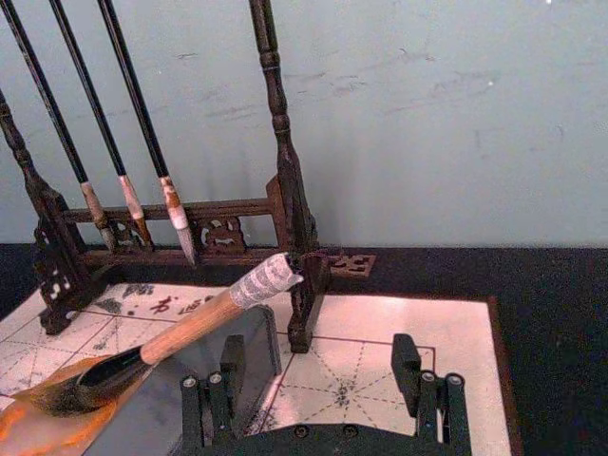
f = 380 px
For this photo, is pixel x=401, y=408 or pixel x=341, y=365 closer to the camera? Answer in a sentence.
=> Of pixel x=401, y=408 and pixel x=341, y=365, the camera is closer to pixel x=401, y=408.
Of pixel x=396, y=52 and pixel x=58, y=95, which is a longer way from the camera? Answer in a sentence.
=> In terms of distance to the camera, between pixel x=396, y=52 and pixel x=58, y=95 the larger belongs to pixel x=58, y=95.
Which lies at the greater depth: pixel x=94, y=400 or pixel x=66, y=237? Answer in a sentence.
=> Given pixel x=94, y=400 and pixel x=66, y=237, the farther one from the lens is pixel x=66, y=237.
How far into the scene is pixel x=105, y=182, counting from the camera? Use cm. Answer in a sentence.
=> The range from the camera to pixel x=105, y=182 is 48 cm.
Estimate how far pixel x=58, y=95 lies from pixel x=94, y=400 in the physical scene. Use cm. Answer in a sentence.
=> A string stretched from pixel x=94, y=400 to pixel x=58, y=95 would measure 37 cm.
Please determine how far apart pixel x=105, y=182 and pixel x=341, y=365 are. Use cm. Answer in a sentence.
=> A string stretched from pixel x=105, y=182 to pixel x=341, y=365 would measure 39 cm.
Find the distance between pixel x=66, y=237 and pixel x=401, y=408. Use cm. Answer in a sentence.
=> As the crow flies, pixel x=66, y=237 to pixel x=401, y=408 is 33 cm.
